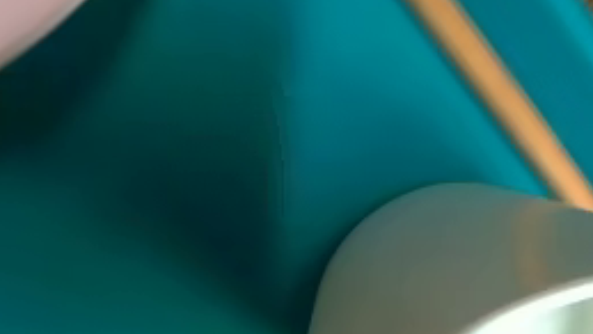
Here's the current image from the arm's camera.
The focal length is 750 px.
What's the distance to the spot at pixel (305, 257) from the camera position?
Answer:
15 centimeters
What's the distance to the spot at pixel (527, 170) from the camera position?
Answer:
16 centimeters
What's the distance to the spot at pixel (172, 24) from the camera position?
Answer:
13 centimeters
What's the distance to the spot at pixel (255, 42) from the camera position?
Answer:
14 centimeters
